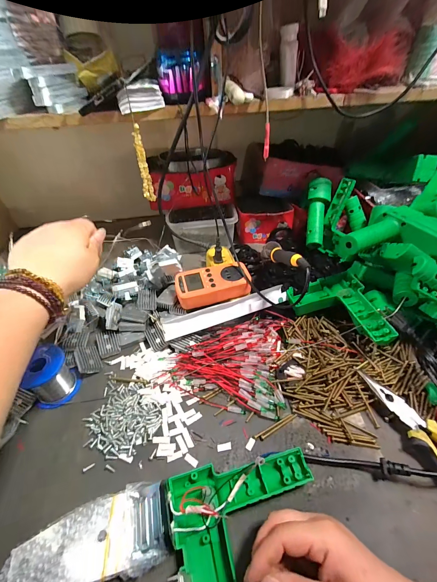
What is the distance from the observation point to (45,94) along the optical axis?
1.359 feet

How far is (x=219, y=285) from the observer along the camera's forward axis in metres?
0.45

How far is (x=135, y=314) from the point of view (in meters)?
0.45

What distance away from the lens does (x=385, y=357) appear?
0.41m

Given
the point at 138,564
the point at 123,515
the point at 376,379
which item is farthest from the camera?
the point at 376,379

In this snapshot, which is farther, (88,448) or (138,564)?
(88,448)

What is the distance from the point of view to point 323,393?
14.40 inches

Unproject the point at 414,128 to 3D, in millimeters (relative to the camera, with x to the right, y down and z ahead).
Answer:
(477, -396, 644)

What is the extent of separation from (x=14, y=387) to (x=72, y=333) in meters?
0.24

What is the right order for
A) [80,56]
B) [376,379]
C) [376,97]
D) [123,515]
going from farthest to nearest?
[80,56] → [376,97] → [376,379] → [123,515]

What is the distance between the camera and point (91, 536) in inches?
10.09

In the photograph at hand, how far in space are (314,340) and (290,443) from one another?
6.34 inches

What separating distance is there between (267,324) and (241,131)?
20.48 inches

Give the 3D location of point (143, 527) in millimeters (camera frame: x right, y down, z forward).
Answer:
(-73, 231, 259)

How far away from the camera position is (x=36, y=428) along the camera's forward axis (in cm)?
35.6

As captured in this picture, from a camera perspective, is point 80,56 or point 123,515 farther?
point 80,56

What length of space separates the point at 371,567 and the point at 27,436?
398mm

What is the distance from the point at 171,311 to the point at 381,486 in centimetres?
36.1

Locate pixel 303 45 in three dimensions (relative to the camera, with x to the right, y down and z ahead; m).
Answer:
(0.140, -0.403, 0.434)

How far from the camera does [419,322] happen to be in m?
0.42

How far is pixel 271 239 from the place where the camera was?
64.8 centimetres

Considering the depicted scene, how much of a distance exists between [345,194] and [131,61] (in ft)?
1.83

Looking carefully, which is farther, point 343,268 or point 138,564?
point 343,268
